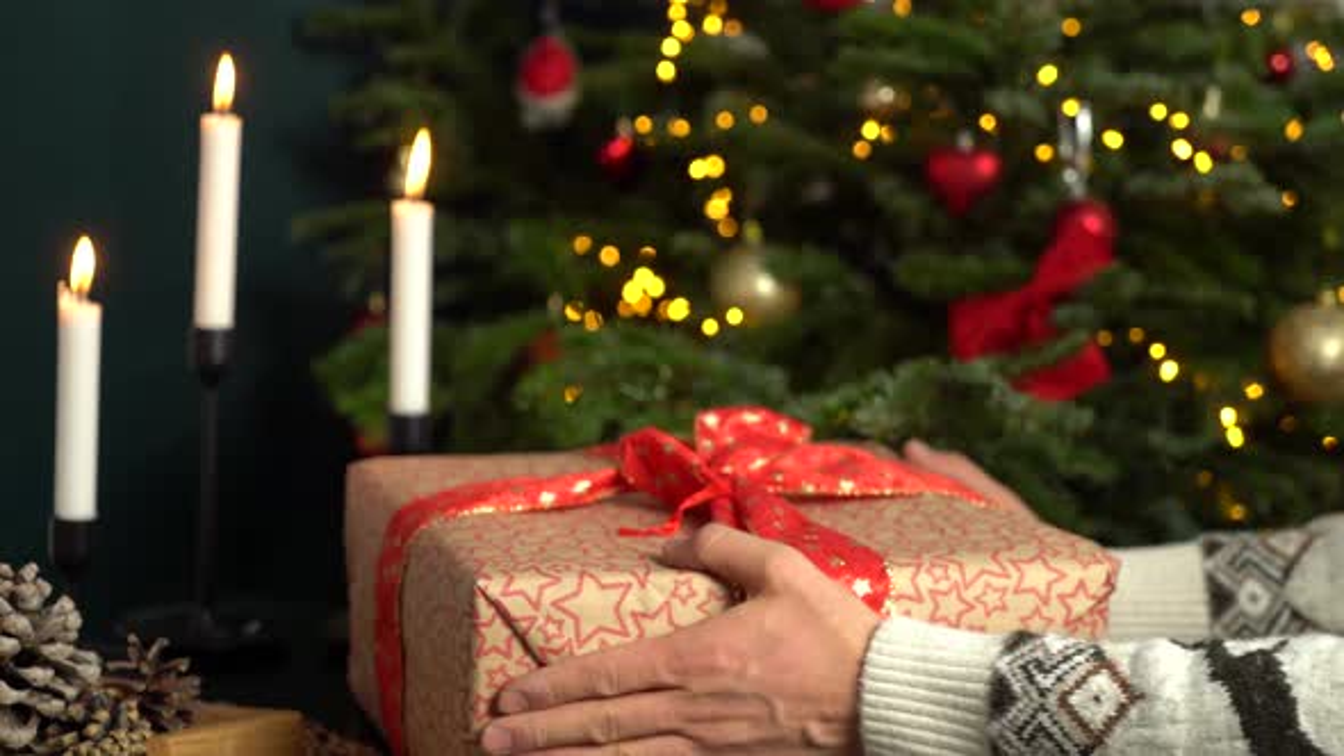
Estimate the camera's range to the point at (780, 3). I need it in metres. 2.37 m
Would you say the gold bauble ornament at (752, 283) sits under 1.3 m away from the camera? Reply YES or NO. NO
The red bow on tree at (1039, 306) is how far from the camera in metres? 2.07 m
